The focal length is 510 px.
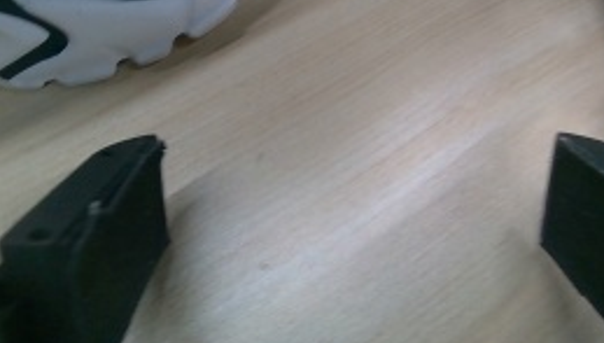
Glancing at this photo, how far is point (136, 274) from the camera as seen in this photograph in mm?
79

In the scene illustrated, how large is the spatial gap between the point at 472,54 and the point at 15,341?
0.377 ft

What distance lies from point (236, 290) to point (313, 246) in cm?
1.8

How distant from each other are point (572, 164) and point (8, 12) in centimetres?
10.9

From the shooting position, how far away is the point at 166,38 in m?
0.12

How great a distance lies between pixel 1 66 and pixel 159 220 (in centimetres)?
5.7

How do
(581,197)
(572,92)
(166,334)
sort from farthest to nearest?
(572,92) > (166,334) > (581,197)

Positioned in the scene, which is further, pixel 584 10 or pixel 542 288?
pixel 584 10

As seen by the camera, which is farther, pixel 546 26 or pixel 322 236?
pixel 546 26

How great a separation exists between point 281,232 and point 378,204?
0.02 metres

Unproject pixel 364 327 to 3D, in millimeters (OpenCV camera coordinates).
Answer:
(12, 31, 102)

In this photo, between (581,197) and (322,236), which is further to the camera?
(322,236)

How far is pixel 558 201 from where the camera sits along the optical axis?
3.45 inches

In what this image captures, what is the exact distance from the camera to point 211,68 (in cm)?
12.6

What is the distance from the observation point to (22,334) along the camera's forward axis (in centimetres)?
6.2

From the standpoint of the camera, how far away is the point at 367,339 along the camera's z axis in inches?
4.00

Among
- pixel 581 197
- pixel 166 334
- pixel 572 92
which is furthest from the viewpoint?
pixel 572 92

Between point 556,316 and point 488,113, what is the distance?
47 millimetres

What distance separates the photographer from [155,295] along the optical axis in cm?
10.4

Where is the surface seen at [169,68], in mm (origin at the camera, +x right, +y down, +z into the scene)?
(-33, -26, 125)

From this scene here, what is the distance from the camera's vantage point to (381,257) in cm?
10.8

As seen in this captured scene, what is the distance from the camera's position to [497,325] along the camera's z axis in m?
0.10

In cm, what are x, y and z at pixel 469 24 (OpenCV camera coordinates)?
(4.5, -4.0, 13.3)
